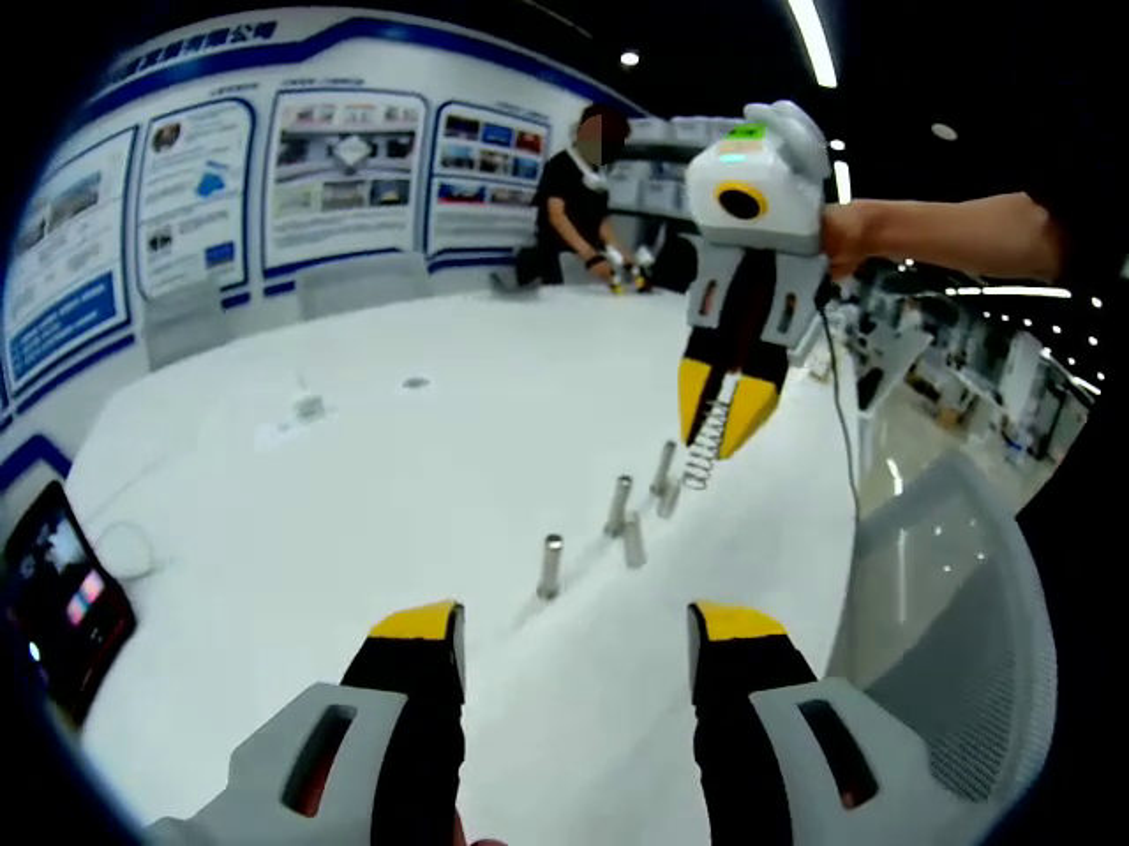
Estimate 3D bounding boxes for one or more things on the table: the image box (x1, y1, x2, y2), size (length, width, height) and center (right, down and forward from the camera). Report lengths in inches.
metal cylinder: [536, 534, 563, 599]; [0.5, 0.4, 2.3]; [-0.4, 3.9, 9.2] in

